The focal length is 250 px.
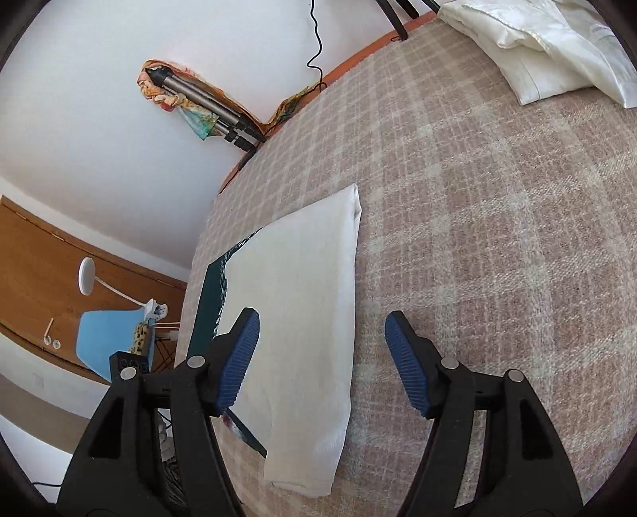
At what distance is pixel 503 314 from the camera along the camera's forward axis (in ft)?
0.27

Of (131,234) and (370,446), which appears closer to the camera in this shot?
(370,446)

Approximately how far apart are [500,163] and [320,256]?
136 mm

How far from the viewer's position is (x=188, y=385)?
6.2 centimetres

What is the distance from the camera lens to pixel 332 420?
12.2 cm

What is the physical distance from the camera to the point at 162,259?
5.027ft

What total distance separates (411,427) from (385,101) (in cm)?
25.3

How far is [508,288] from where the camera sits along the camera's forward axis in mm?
85

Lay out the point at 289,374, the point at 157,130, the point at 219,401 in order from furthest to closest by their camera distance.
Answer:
the point at 157,130
the point at 289,374
the point at 219,401

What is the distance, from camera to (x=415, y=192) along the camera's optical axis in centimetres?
14.0

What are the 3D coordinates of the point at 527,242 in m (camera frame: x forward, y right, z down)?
(0.083, 0.094, -0.005)

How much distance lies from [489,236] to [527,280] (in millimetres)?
29

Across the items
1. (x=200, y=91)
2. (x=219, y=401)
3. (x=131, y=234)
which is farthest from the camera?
(x=131, y=234)

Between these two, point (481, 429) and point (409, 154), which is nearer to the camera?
point (481, 429)

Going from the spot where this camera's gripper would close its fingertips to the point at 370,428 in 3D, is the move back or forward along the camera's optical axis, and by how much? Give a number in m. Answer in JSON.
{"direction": "back", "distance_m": 0.022}

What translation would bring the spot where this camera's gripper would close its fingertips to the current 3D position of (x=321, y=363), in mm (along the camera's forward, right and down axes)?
(17, 0, 32)

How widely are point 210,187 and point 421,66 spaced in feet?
2.44

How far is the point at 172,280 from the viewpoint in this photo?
1.60 metres

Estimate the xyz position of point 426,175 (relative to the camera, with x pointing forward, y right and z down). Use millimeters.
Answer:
(138, 67, -49)

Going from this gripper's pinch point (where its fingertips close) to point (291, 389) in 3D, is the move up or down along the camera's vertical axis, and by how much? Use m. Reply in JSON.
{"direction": "down", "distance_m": 0.060}

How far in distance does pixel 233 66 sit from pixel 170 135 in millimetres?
296

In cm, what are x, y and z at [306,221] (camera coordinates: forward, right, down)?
(20.7, -1.1, -2.8)

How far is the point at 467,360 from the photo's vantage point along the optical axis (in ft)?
0.29

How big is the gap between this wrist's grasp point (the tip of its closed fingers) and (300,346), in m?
0.05

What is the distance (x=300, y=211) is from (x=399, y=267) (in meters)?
0.12

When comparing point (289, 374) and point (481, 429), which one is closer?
point (481, 429)

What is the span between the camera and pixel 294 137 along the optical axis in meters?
0.34
